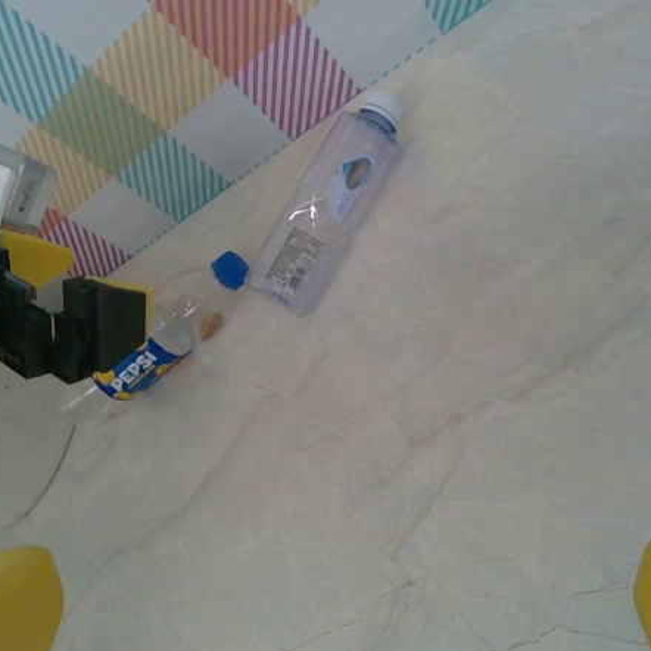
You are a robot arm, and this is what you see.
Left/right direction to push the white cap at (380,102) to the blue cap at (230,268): left.
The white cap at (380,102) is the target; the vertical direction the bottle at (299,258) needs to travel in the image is up.
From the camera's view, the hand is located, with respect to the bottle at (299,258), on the right.
